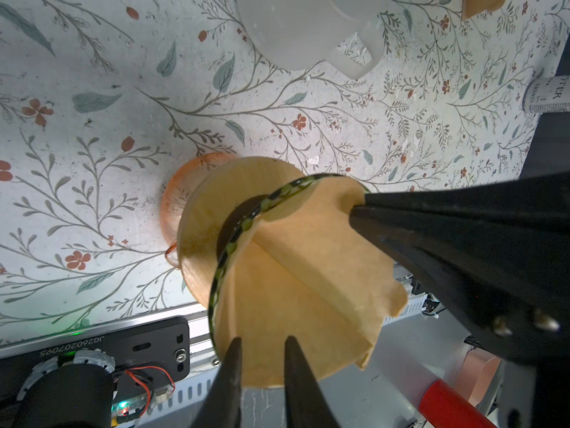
Q1. Estimate how far the point at column 529, row 285 lies from the point at column 494, row 325 in the physical scene. Give it in inches. Digits only.
A1. 1.5

Q2. Please report the distance between the lens and the point at column 85, row 32. Give it in inches. Digits only.
A2. 5.9

Q3. How far off is the point at column 78, row 34 from whoever took this picture? Give it in inches. Digits only.
A3. 5.8

Q4. Ranking the point at column 160, row 239 and the point at column 103, row 29 by distance from the camera, which comes out farther?
A4. point at column 160, row 239

Q5. Would you say the point at column 500, row 173 or the point at column 494, row 325 is farther from the camera?
A5. point at column 500, row 173

Q6. Say whether the point at column 529, row 285 is located less than 7 inches from the camera that shot this. Answer yes or no.
A6. Yes

Q7. Distance from the point at column 78, row 34 to the point at column 500, row 173? Give it in inches. Digits only.
A7. 28.0

